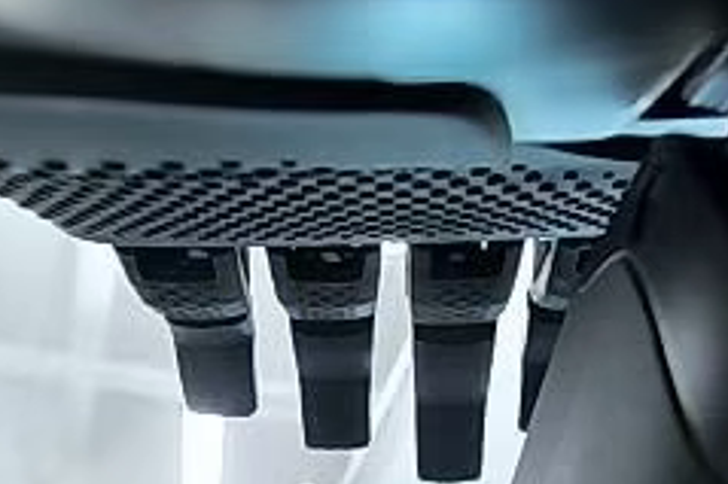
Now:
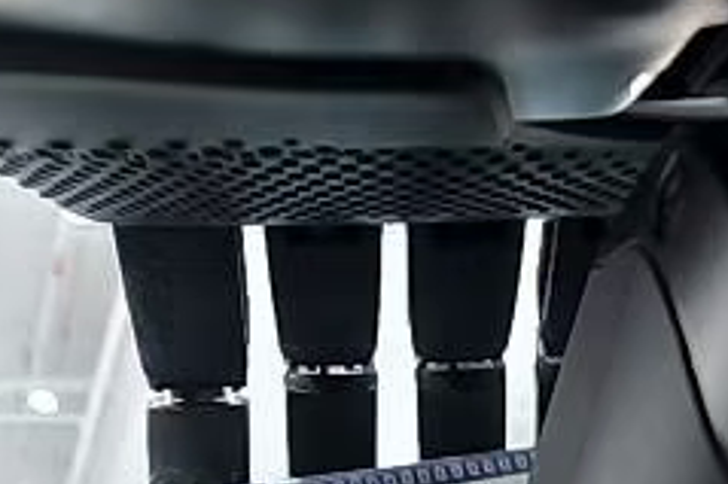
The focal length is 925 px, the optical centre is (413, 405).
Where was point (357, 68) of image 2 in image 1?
on the gripper
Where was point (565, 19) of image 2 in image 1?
on the gripper
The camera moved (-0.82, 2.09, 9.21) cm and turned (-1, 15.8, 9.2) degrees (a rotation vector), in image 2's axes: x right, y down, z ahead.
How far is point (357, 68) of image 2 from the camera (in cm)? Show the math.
Same point in image 1: it moves with the camera, so can't triangulate
Estimated depth ≈ 6.1 cm
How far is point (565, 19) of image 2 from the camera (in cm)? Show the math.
Same point in image 1: it moves with the camera, so can't triangulate
Estimated depth ≈ 5.6 cm
